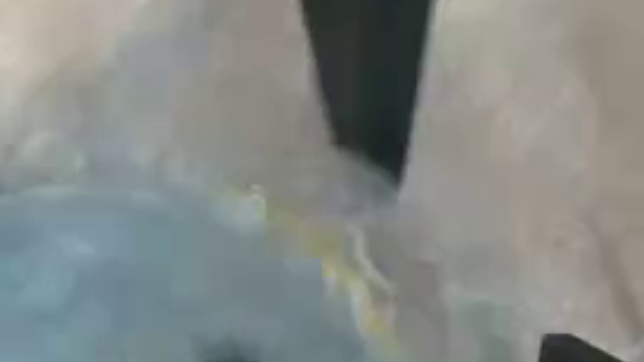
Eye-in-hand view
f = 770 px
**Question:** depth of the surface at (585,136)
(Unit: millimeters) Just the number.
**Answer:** 227

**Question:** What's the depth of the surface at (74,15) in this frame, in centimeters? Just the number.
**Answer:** 24.0

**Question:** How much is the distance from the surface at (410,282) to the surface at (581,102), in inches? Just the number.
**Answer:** 2.9

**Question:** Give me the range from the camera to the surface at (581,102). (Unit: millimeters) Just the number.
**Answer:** 230

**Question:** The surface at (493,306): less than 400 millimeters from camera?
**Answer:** Yes.

